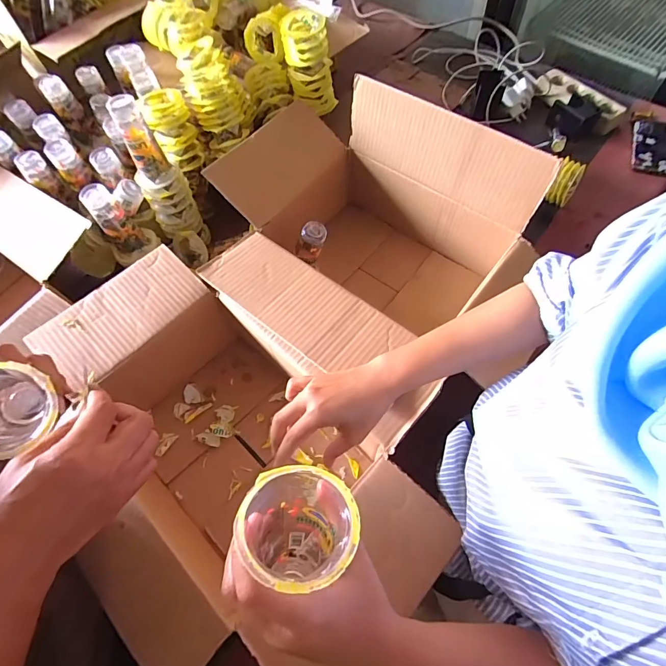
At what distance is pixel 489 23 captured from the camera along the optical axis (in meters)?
1.083

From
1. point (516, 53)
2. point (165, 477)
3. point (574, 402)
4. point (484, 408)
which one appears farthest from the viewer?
point (516, 53)

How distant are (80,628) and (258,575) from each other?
0.381 meters

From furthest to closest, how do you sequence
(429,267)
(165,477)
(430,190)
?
(429,267)
(430,190)
(165,477)

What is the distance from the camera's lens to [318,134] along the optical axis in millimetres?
650

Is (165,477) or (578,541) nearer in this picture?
(578,541)

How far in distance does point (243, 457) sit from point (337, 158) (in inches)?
20.50

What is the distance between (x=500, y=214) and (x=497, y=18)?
36.39 inches

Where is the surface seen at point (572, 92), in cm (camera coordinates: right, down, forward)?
(54.5, -54.6, 87.1)

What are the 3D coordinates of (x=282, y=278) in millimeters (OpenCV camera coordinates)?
(-72, -79, 552)

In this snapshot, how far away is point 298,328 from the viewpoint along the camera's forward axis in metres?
0.514

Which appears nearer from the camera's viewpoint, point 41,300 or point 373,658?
point 373,658

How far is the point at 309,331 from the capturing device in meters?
0.513

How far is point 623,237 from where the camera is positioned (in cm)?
29.8

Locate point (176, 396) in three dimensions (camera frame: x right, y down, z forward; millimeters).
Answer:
(-253, 103, 618)

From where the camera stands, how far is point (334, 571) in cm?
21.0

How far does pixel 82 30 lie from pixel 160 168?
1.816 ft

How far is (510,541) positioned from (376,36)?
1324 millimetres

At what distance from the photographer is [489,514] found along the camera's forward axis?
0.274 meters

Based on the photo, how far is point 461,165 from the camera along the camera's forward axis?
576 millimetres

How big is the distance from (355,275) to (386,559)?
46.9cm

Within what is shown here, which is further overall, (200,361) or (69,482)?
(200,361)

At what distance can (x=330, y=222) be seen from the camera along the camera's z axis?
732 mm
